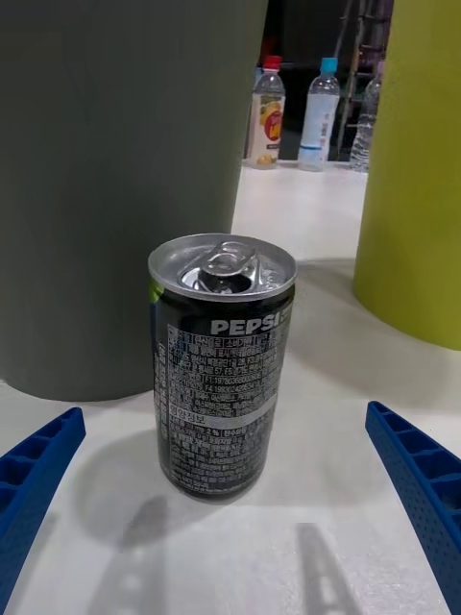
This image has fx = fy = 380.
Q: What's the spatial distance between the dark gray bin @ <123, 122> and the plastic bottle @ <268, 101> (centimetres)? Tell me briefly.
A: Best guess: 71.2 cm.
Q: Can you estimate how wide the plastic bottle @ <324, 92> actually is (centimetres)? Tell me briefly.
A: Something like 5.9 cm.
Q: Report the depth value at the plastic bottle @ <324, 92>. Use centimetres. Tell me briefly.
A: It's roughly 75.1 cm from the lens.
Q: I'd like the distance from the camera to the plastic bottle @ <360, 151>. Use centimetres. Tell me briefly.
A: 84.9 cm or so.
